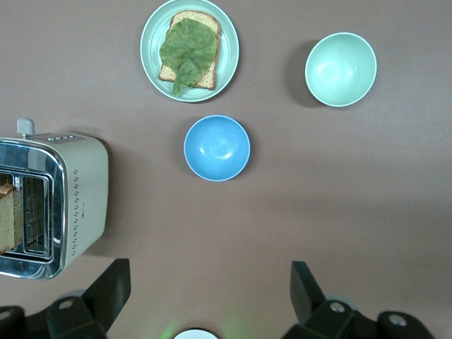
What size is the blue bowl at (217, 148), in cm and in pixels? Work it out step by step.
True span ~ 13.7 cm
Edges: (183, 148), (250, 148)
Span in the image = 250 - 183 = 67 px
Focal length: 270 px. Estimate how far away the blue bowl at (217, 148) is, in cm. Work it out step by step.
Depth = focal length * true span / span in the image = 270 * 13.7 / 67 = 55.2 cm
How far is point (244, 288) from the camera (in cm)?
67.5
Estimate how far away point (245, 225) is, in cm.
64.3
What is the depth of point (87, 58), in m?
0.58
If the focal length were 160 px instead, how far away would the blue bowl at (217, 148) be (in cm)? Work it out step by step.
Depth = focal length * true span / span in the image = 160 * 13.7 / 67 = 32.7 cm
